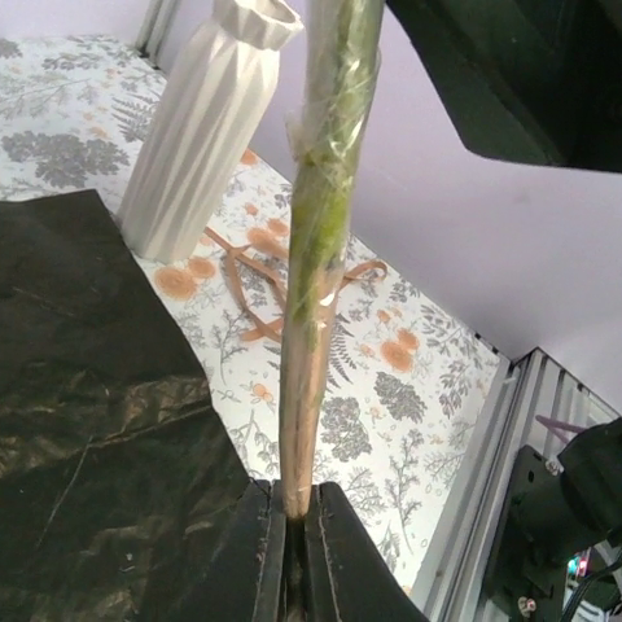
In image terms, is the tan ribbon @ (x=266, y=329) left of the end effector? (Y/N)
Y
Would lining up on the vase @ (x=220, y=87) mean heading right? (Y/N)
N
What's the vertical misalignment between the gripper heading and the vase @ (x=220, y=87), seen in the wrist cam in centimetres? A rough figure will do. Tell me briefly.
Go 5 centimetres up.
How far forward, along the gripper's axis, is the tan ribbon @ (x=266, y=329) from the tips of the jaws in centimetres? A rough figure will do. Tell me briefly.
41 centimetres along the approach axis.
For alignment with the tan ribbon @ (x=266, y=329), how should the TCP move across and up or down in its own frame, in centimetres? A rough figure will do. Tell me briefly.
Go 3 centimetres left and 17 centimetres down.
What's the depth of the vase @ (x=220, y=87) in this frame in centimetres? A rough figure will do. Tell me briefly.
Somewhere near 42 centimetres.
